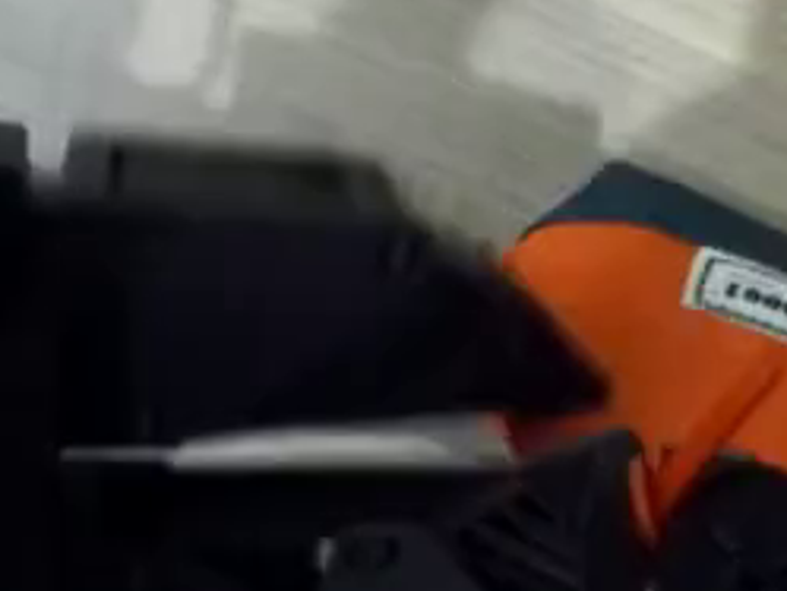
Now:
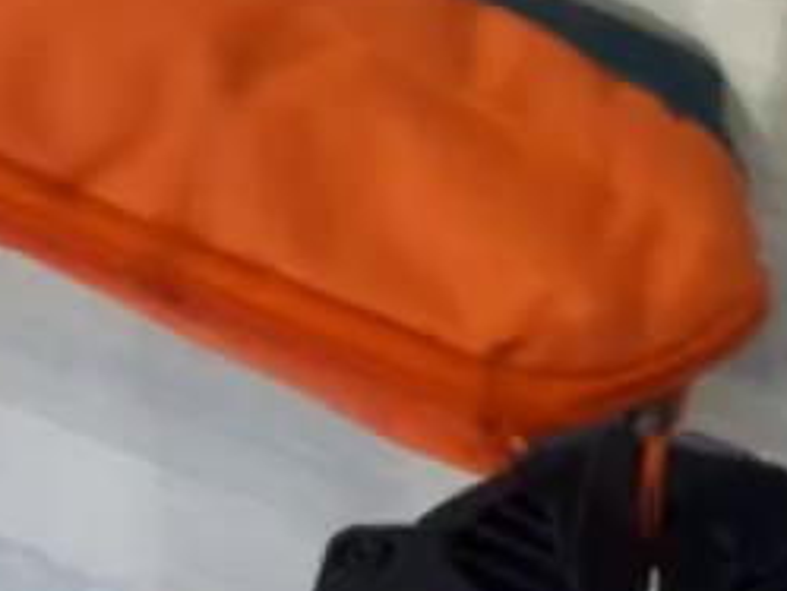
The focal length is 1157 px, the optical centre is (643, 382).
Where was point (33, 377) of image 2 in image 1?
out of view
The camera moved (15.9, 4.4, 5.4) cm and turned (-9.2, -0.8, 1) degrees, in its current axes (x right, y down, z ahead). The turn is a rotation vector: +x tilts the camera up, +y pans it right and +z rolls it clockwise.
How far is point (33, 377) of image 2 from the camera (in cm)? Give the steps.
Match in image 1: out of view, so can't triangulate
Depth by eye ≈ 30.9 cm
